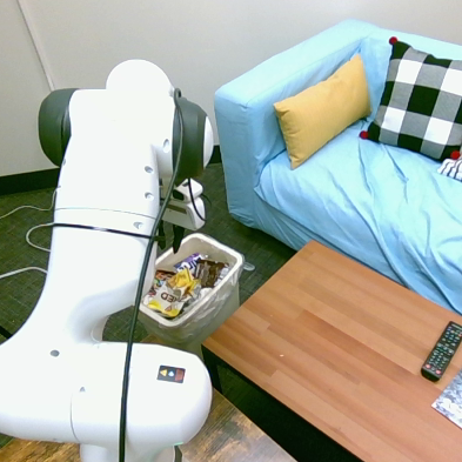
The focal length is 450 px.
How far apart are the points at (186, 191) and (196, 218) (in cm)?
6.9
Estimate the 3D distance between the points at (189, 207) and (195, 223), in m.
0.045
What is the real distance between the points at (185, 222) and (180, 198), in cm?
7.4
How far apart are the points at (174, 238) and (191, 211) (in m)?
0.124
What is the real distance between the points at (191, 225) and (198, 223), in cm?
2.0
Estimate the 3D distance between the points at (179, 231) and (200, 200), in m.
0.107
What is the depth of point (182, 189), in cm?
107.0
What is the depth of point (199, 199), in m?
1.104
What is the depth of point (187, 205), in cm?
107.7
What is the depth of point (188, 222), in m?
1.114
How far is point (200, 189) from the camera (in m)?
1.096
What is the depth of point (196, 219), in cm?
109.7
